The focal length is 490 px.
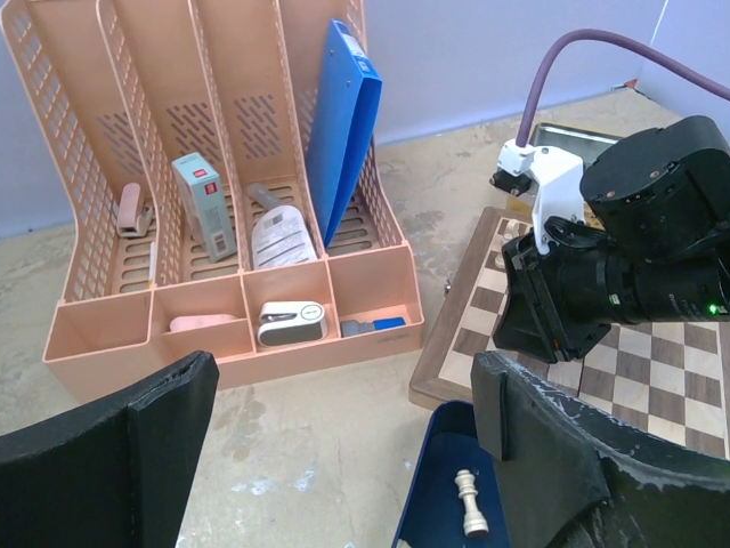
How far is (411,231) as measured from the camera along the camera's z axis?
628mm

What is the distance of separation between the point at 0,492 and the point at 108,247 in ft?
1.913

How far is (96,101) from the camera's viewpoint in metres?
0.565

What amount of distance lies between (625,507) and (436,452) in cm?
37.7

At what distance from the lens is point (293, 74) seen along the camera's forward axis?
59.1 cm

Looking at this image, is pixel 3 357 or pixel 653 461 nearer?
pixel 653 461

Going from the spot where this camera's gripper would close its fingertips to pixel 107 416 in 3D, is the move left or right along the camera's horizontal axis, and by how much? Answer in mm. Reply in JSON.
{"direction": "left", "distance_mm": 43}

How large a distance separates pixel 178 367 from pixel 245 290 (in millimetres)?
337

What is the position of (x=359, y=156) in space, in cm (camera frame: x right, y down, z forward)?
(-0.5, -11.9, 50.2)

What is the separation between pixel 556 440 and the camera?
87 mm

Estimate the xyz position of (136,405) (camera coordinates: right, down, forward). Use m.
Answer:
(-0.045, 0.026, 0.098)

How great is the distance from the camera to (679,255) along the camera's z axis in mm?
259

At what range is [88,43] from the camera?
20.78 inches

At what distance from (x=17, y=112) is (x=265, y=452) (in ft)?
1.649

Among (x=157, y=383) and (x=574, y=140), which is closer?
(x=157, y=383)

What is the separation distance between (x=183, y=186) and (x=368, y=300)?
0.239 meters

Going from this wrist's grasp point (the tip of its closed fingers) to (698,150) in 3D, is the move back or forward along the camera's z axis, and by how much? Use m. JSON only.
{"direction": "forward", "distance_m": 0.083}

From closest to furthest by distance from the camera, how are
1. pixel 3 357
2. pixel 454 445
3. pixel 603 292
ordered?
pixel 603 292 < pixel 454 445 < pixel 3 357

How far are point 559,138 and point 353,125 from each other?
14.43 inches

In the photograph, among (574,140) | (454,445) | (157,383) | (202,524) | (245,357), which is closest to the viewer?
(157,383)

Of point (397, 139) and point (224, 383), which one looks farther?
point (397, 139)

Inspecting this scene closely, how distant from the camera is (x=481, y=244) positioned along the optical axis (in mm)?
574

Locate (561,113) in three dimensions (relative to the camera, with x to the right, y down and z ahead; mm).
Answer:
(339, -276, 837)

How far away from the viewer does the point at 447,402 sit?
0.392 m

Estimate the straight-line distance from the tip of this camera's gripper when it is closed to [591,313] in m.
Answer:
0.243

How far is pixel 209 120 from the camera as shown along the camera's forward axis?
616 mm

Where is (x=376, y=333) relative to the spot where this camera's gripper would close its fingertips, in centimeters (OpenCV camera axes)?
(1.6, 3.0, 31.7)
